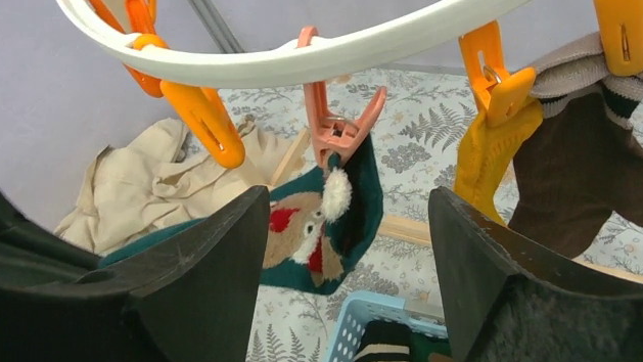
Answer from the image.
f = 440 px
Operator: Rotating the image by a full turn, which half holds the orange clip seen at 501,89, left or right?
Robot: Right.
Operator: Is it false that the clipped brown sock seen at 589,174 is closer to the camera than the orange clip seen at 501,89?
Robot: Yes.
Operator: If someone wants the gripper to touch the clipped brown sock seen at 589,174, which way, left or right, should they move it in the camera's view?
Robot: Right.
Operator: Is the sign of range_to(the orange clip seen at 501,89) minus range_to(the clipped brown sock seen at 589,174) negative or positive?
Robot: Negative.
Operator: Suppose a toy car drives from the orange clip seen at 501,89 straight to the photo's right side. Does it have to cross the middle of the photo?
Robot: No.
